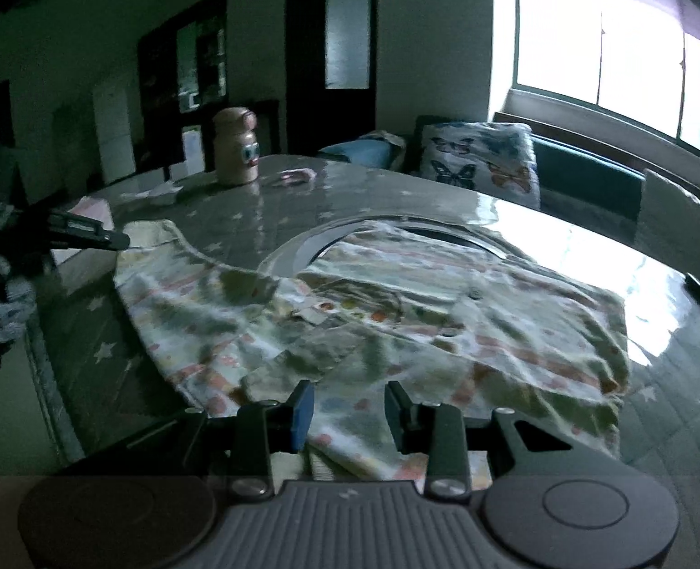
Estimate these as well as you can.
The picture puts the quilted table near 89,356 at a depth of 22.7 cm.
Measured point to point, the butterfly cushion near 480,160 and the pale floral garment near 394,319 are 152.6 cm apart.
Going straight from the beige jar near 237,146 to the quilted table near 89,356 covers 47.4 cm.
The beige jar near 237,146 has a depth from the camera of 57.5 cm.
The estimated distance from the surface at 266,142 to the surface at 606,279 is 300.1 cm.
